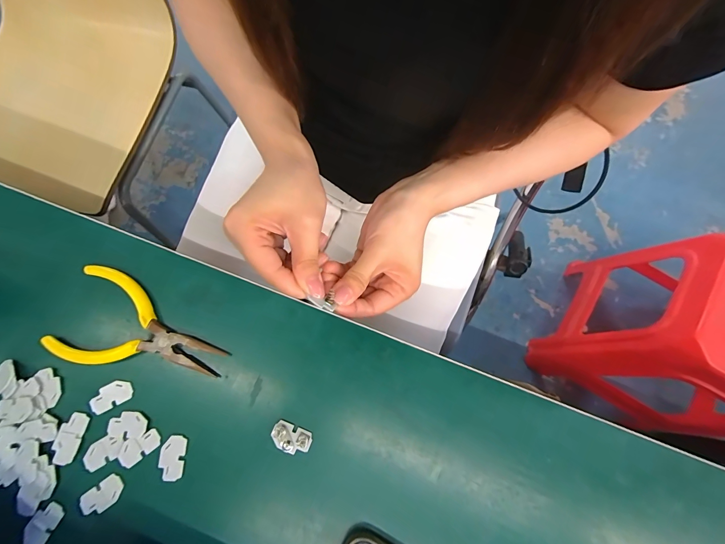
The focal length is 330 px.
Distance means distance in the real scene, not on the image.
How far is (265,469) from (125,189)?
616 millimetres

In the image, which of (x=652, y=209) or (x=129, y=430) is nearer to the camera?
(x=129, y=430)

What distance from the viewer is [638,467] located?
22.0 cm

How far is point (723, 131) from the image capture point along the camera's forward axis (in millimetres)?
1149

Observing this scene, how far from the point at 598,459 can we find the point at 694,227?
127.9 centimetres

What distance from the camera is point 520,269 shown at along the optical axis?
54.1cm

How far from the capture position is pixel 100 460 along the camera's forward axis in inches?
8.55

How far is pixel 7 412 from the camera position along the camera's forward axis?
222 mm

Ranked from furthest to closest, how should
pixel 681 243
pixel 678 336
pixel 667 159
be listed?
pixel 667 159 → pixel 681 243 → pixel 678 336

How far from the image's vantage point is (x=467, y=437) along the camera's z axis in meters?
0.221

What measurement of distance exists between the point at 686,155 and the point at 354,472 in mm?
1554

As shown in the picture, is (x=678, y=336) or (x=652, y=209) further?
(x=652, y=209)

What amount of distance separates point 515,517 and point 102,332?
1.013 feet

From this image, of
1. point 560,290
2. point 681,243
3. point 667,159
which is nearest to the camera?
point 681,243

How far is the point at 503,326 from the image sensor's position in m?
0.970

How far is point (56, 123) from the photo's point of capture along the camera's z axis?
70.9cm

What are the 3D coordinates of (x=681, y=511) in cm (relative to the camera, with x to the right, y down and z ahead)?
(20.6, 15.5, 21.5)

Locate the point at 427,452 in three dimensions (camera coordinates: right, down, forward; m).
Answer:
(0.043, 0.120, 0.221)

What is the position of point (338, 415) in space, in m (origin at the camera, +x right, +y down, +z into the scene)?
(-0.017, 0.098, 0.227)

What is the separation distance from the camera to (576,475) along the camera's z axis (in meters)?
0.217

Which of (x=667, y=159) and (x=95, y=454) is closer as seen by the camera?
(x=95, y=454)

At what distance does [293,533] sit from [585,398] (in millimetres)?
1036

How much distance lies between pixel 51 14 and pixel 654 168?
169.7 cm
